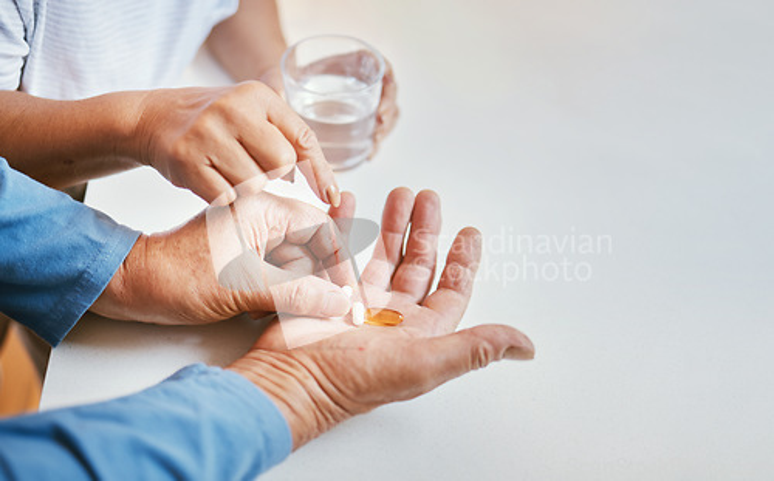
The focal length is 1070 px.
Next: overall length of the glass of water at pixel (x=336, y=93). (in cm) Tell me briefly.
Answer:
10.0 cm end to end.
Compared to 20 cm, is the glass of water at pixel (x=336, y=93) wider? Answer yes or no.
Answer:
No
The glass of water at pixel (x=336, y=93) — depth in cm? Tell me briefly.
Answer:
78.9 cm from the camera.
